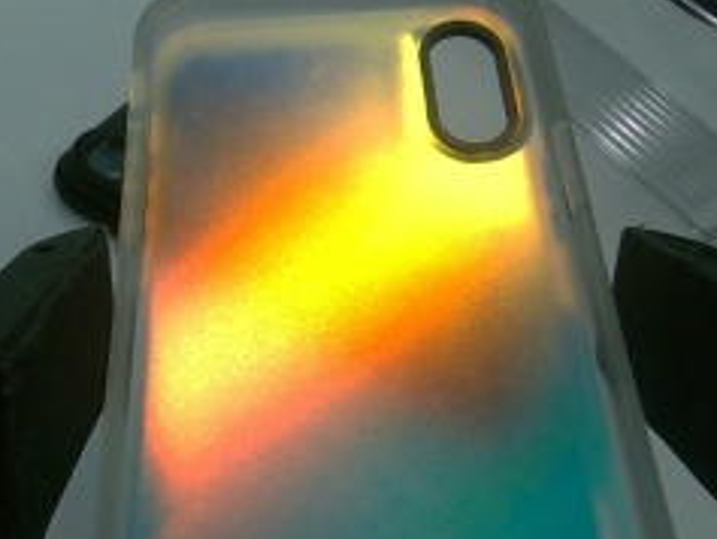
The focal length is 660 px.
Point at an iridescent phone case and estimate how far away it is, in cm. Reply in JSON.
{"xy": [379, 461], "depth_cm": 7.8}
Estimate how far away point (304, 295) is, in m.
0.087
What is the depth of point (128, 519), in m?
0.076
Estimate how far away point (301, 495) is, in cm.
7.6
